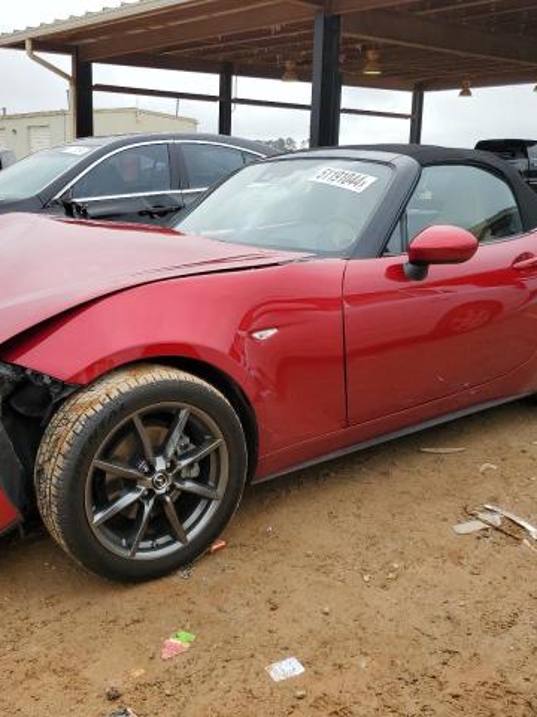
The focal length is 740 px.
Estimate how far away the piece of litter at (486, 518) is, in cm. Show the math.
Endpoints: (474, 513), (501, 523)
Actual size ≈ 11.5 cm
Apparent size = sqrt((501 - 474)^2 + (523 - 513)^2) = 29 px
Depth = focal length * actual size / apparent size = 740 * 11.5 / 29 = 293.4 cm
